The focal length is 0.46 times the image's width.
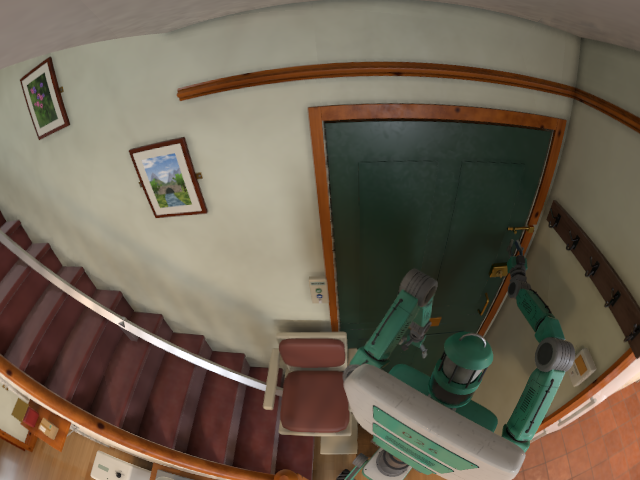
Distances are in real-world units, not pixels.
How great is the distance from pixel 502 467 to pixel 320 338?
3.695 feet

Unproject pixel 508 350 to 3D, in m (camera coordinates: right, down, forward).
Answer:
(1.033, 0.606, 1.299)

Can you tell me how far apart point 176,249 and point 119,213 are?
32.7 centimetres

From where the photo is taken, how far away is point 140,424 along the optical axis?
3.901 ft

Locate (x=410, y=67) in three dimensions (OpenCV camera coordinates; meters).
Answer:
(0.265, -0.504, 0.728)

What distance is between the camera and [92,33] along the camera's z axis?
1.076 ft

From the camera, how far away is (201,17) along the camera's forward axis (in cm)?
58.5

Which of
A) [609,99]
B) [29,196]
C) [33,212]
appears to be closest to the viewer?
[609,99]

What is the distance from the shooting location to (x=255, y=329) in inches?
63.16

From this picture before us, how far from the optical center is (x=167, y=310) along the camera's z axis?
1558 mm

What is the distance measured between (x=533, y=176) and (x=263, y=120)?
1031 mm

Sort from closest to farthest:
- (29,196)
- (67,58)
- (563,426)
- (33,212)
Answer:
(67,58) < (29,196) < (33,212) < (563,426)

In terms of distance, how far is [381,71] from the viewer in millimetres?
745

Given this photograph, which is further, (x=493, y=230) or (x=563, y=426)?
(x=563, y=426)

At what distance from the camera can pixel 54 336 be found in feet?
3.57

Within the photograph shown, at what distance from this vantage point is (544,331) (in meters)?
0.66

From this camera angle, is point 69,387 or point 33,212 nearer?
point 69,387

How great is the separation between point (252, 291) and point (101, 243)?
2.833ft

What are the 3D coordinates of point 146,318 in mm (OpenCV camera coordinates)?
(-1073, 486, 1553)

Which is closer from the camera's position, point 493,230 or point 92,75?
point 92,75

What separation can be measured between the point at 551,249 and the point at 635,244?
0.47 metres

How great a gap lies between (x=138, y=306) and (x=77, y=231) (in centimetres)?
61.3

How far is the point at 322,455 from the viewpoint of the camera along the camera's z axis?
1698mm
